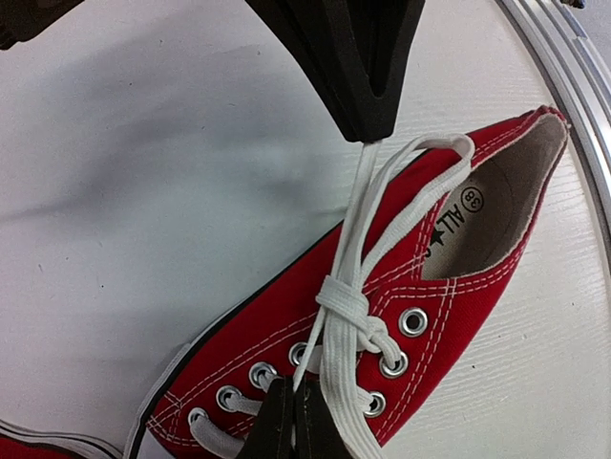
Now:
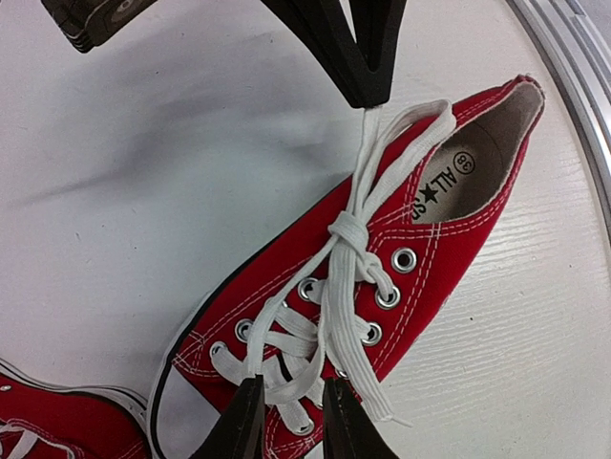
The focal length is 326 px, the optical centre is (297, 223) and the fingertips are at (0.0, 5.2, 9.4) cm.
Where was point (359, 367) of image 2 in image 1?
[361, 442]
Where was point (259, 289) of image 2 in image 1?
[243, 352]
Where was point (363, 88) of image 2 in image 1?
[364, 117]
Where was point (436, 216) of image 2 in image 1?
[443, 261]
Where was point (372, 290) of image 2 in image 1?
[376, 358]
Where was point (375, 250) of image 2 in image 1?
[380, 311]
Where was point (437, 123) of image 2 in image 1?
[456, 168]
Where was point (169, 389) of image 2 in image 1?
[144, 453]
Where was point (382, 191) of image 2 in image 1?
[387, 243]
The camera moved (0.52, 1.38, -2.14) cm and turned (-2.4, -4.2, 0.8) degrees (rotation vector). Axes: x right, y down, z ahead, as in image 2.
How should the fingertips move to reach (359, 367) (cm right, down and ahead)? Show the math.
Match in image 1: (361, 442)
Lens distortion: too large to triangulate
Estimated depth: about 11.0 cm
Right of the camera: about 2.3 cm
Down from the camera: about 5.3 cm
Offset = (right, down, depth) - fingertips = (2.3, 5.3, 11.0) - (0.0, 5.2, 9.4) = (2.3, 0.1, 1.6) cm
Between the fingers? maybe
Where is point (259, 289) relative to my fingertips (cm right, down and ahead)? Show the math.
Match in image 1: (243, 352)
Lens distortion: too large to triangulate
Estimated depth: about 13.0 cm
Right of the camera = (x - centre x) * depth / focal length = (259 - 297) * 13.0 / 326 = -1.5 cm
Down from the camera = (y - centre y) * depth / focal length = (289 - 223) * 13.0 / 326 = 2.6 cm
Offset = (right, down, depth) - fingertips = (-1.5, 2.6, 13.0) - (0.0, 5.2, 9.4) = (-1.5, -2.6, 3.6) cm
Between the fingers? no
